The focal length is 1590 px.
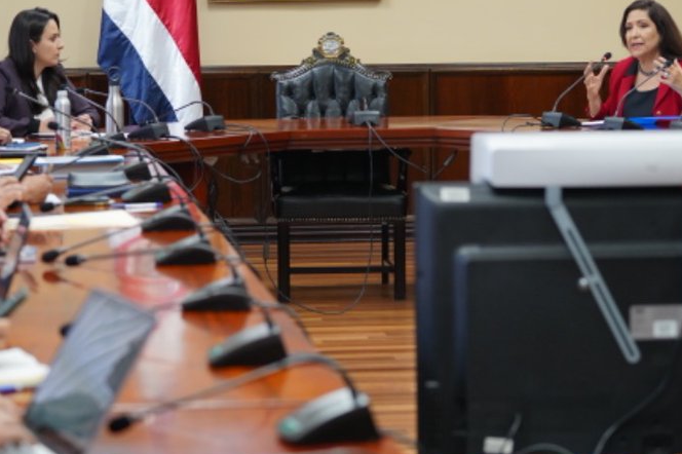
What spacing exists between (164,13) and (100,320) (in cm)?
536

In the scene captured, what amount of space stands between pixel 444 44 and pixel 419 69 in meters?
0.18

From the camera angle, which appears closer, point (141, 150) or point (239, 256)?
point (239, 256)

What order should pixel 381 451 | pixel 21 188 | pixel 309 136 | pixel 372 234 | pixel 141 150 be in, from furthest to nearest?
pixel 372 234, pixel 309 136, pixel 141 150, pixel 21 188, pixel 381 451

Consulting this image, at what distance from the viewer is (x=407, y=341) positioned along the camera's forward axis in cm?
547

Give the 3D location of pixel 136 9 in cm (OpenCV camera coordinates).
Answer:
(-92, -98, 723)

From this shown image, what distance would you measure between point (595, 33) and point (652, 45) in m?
1.88

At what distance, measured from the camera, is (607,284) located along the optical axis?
2.01 m

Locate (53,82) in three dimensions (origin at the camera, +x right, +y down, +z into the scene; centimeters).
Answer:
(-118, -59, 661)

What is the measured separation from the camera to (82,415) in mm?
1824

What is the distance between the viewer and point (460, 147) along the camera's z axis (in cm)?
618

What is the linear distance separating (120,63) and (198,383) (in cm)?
530

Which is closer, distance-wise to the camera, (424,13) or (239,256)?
(239,256)

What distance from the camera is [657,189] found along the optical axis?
2.03 m

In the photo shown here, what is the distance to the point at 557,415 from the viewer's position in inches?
80.1

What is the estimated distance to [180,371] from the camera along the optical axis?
2.12 metres

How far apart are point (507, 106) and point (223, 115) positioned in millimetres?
1412

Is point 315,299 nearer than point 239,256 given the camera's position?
No

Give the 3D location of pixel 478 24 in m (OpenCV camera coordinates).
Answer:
(0.68, -1.01, 7.93)

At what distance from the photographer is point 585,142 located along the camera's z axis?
1.99m

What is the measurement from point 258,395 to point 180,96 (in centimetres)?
531

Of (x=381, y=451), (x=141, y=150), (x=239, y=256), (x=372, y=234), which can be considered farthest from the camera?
(x=372, y=234)

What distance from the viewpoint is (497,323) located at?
2003mm
